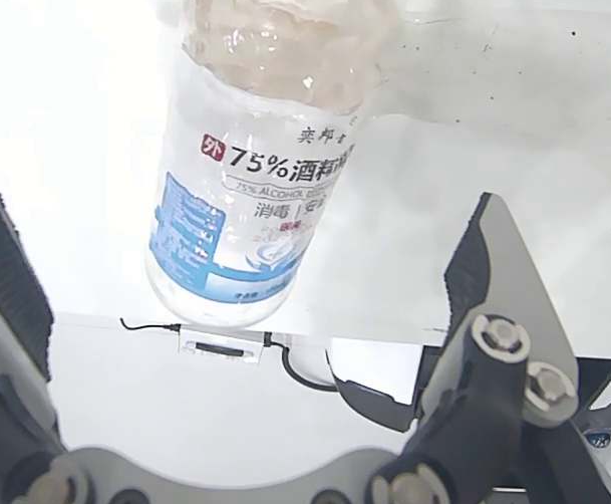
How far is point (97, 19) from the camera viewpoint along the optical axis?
16.1cm

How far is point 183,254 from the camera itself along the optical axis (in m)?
0.167

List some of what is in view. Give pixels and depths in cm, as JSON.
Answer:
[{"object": "blue-labelled bottle", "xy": [271, 114], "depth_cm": 12.4}]

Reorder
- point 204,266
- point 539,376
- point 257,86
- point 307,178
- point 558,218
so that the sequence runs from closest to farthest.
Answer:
1. point 539,376
2. point 257,86
3. point 307,178
4. point 204,266
5. point 558,218

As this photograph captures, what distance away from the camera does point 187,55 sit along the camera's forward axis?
0.123m

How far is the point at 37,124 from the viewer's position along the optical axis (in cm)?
20.0

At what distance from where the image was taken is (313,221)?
0.545ft

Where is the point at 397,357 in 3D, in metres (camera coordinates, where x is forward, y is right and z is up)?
(0.842, 0.148, -0.170)

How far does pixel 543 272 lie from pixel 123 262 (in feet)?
0.748

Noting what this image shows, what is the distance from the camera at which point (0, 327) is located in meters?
0.084

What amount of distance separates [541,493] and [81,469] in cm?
7.4

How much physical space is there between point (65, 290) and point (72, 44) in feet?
0.588

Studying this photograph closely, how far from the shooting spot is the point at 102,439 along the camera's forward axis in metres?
2.161

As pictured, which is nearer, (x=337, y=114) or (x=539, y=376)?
(x=539, y=376)

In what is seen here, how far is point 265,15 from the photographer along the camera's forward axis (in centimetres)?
11.1

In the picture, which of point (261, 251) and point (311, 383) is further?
point (311, 383)

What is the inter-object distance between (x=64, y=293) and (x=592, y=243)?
0.301 meters

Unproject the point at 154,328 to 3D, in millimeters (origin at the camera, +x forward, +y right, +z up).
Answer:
(1470, -463, -237)
